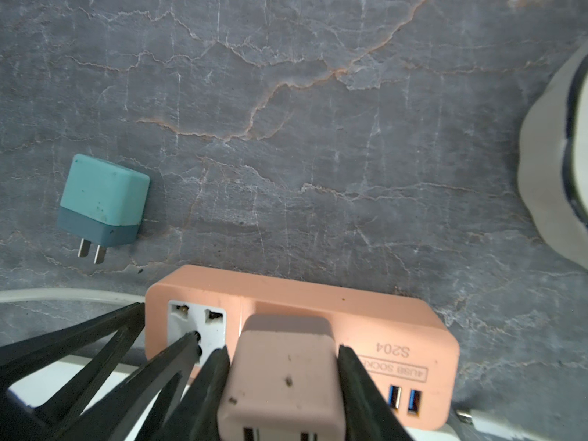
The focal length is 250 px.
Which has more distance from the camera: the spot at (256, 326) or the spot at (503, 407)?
the spot at (503, 407)
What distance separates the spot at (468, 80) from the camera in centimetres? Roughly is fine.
14 cm
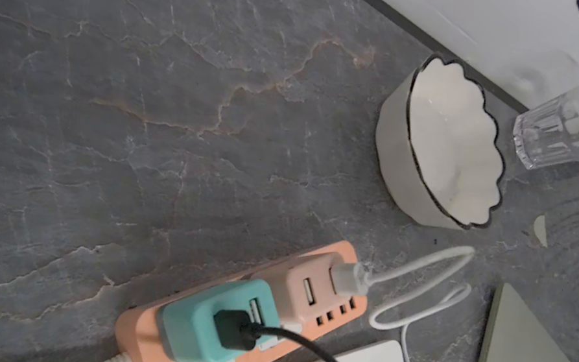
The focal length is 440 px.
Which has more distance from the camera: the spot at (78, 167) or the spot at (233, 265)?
the spot at (233, 265)
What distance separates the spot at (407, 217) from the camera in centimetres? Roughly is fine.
39 cm
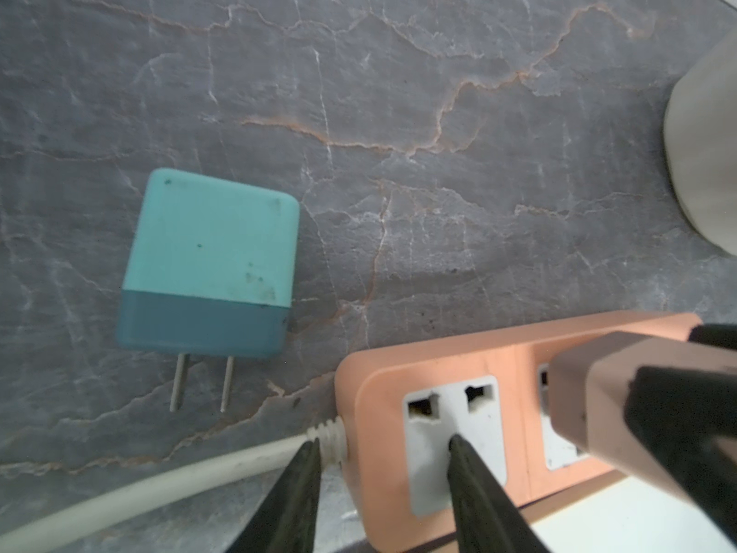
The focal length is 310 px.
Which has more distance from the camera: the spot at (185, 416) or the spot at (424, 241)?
the spot at (424, 241)
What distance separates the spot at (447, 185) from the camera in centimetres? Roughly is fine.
14 cm
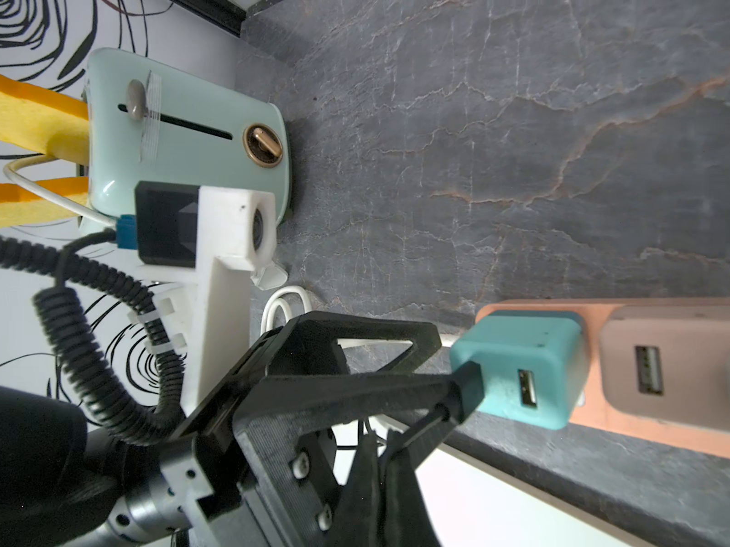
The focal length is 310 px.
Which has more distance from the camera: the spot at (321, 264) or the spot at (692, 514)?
the spot at (321, 264)
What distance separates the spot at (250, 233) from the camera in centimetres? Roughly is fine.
12 cm
